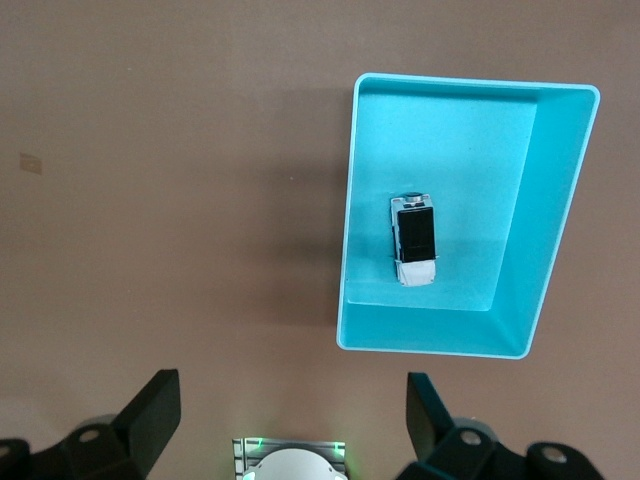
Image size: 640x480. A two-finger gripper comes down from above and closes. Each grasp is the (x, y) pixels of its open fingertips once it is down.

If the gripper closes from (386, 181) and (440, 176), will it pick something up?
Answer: No

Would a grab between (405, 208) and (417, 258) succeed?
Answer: No

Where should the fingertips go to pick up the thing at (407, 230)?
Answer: [[386, 242], [437, 236]]

